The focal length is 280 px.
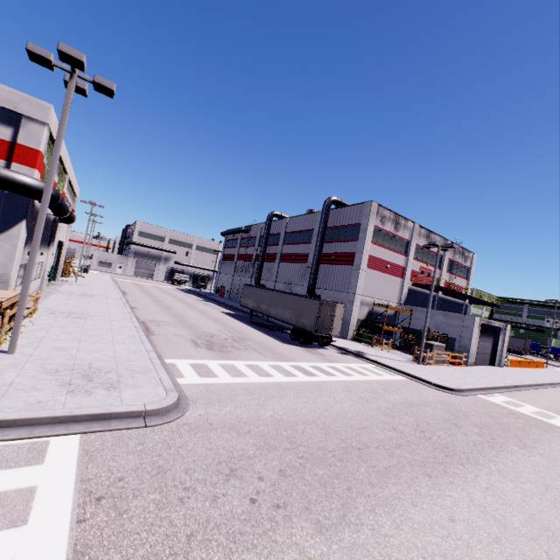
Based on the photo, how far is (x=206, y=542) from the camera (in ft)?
14.2

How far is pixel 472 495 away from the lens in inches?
270

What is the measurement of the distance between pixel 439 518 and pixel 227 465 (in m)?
4.58

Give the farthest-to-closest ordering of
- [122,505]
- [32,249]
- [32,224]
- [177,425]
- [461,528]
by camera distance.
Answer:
1. [32,224]
2. [32,249]
3. [177,425]
4. [461,528]
5. [122,505]

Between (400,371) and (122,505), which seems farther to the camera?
(400,371)

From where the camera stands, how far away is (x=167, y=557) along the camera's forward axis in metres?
3.98

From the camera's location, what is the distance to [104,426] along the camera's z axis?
665cm

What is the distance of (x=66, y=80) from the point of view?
1007 cm

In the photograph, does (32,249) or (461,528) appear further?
(32,249)

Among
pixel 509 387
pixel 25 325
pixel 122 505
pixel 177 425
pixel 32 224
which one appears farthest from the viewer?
pixel 509 387

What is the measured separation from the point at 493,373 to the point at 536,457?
19495mm

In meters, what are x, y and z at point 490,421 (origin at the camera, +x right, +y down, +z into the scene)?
(9.59, 6.44, 12.76)

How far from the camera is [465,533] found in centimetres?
557

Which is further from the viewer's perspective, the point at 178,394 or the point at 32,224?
the point at 32,224

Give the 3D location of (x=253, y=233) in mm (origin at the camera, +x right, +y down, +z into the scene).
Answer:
(-5001, -8772, 52469)

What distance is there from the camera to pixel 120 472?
17.7 feet

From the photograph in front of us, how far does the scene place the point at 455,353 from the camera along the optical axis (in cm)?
2791

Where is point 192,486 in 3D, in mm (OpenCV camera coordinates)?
(-1694, 3987, 5395)

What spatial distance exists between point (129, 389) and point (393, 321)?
30.9 metres

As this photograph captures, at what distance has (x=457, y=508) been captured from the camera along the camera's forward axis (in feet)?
20.5

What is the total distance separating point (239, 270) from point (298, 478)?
4945 centimetres

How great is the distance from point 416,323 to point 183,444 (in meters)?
30.7

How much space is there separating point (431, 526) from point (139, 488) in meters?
5.71
